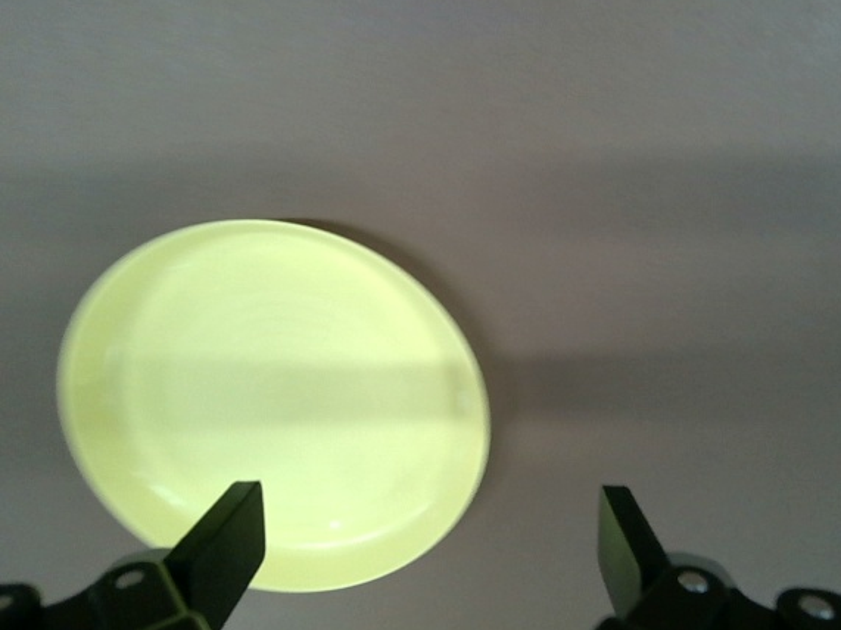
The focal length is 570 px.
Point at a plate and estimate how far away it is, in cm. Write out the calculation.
Pixel: (273, 402)
Endpoints: (70, 319), (478, 486)
Span in pixels = √((478 - 70)² + (486 - 319)²) = 441 px
Real span ≈ 19.0 cm
Depth = focal length · real span / span in pixels = 570 · 19.0 / 441 = 24.6 cm
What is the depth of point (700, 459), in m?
0.272
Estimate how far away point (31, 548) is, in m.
0.290
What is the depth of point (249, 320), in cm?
24.8
